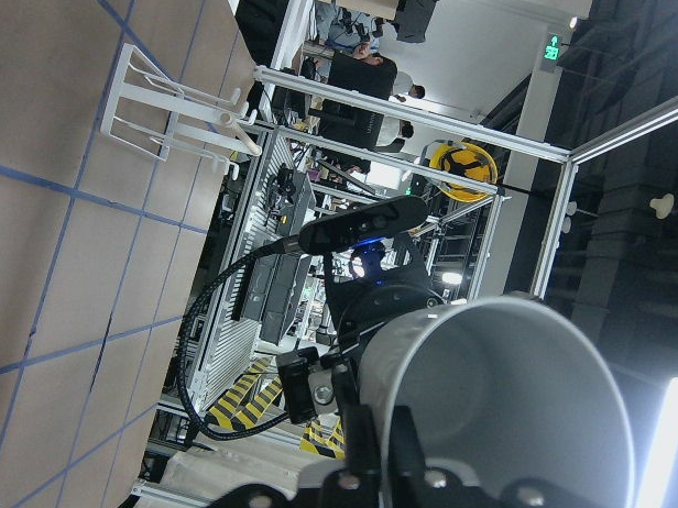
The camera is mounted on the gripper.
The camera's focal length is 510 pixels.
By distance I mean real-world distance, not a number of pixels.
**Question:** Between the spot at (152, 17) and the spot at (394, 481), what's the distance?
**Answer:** 821 millimeters.

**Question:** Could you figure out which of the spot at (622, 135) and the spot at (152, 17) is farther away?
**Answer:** The spot at (622, 135).

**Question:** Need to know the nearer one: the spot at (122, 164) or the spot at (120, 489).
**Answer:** The spot at (122, 164).

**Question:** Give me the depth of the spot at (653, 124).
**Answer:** 1043 millimeters.

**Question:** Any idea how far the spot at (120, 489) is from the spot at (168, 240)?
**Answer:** 651 millimeters.

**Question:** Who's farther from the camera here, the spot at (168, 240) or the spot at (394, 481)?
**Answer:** The spot at (168, 240).

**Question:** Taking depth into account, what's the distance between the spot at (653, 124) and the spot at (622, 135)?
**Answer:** 90 millimeters.

